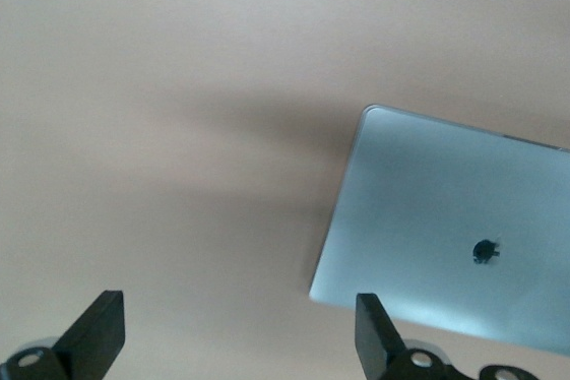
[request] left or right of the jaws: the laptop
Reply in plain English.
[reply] For the laptop, it's right.
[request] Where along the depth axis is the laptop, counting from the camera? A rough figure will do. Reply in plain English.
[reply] Its depth is about 37cm.
